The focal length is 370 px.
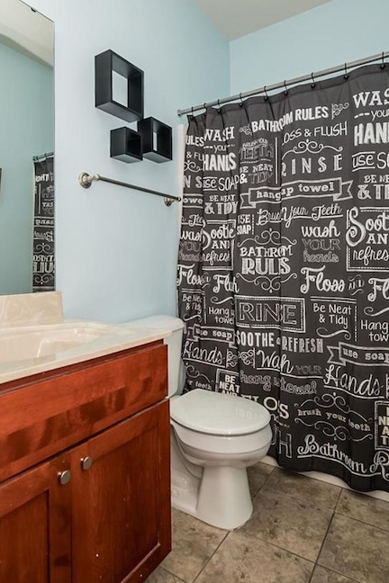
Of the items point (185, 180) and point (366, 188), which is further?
point (185, 180)

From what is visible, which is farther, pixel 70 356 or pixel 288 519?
pixel 288 519

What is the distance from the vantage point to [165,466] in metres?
1.16

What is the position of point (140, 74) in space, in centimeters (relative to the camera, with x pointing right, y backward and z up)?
(-24, -161, 96)

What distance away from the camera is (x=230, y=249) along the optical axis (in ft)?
6.51

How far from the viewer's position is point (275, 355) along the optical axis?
1.90 meters

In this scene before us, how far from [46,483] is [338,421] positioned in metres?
1.45

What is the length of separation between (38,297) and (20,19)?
97 cm

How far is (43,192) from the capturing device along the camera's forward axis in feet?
4.34

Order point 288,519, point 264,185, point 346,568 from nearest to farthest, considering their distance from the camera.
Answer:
point 346,568
point 288,519
point 264,185

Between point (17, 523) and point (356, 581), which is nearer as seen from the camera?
point (17, 523)

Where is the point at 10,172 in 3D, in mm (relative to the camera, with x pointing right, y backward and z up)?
(-645, -1231, 416)

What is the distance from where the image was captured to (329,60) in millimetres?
2238

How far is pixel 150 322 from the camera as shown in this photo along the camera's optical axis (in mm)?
1758

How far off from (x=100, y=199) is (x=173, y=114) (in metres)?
0.79

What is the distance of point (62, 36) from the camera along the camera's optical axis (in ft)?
4.53

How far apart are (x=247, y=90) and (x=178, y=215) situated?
1096 mm

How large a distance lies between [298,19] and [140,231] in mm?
1701

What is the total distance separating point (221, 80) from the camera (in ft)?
8.11

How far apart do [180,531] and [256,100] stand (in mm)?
2022

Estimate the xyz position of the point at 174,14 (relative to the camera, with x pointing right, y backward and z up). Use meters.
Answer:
(-0.12, -2.01, 1.50)

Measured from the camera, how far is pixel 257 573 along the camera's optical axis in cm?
130

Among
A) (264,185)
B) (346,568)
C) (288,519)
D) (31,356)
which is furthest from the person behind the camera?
(264,185)
